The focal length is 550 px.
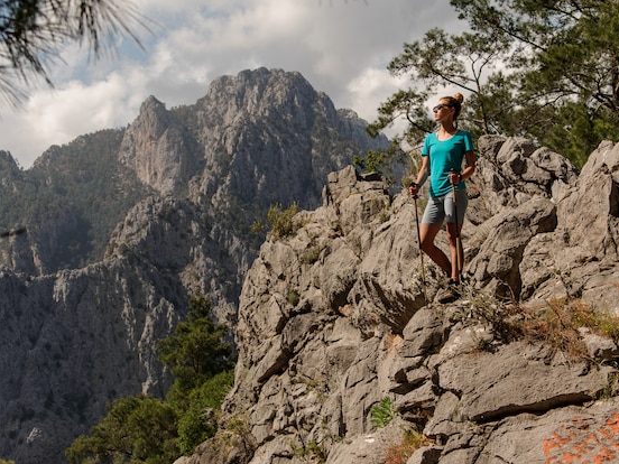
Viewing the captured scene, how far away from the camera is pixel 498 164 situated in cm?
1081

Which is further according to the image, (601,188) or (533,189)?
(533,189)

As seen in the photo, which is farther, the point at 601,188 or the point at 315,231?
the point at 315,231

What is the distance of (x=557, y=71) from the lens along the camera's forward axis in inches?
654

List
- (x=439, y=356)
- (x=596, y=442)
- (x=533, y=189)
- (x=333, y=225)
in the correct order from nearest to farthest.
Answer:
(x=596, y=442) < (x=439, y=356) < (x=533, y=189) < (x=333, y=225)

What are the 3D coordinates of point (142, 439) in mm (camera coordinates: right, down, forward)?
(-9990, 12482, 32781)

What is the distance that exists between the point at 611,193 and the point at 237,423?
14.8 meters

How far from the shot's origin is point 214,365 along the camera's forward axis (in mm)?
36759

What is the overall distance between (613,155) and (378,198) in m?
9.67

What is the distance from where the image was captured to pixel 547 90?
17.6 metres

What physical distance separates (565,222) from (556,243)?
392 mm

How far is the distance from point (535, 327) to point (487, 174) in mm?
5308

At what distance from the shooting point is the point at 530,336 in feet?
19.7

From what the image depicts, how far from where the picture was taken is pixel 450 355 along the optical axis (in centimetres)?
667

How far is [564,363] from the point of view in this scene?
5593mm

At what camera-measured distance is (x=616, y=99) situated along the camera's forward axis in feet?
51.8

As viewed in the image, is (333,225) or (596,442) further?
(333,225)

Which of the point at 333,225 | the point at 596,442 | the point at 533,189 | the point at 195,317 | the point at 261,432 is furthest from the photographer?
the point at 195,317

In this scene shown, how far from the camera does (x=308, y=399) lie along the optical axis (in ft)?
49.3

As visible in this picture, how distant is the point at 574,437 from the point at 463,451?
1161 millimetres

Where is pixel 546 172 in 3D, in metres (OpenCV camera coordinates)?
(4.38, -1.11, 10.04)

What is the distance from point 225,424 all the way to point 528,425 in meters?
16.1

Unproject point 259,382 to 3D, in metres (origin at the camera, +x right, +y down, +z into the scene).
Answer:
(-1.72, 5.21, 18.84)
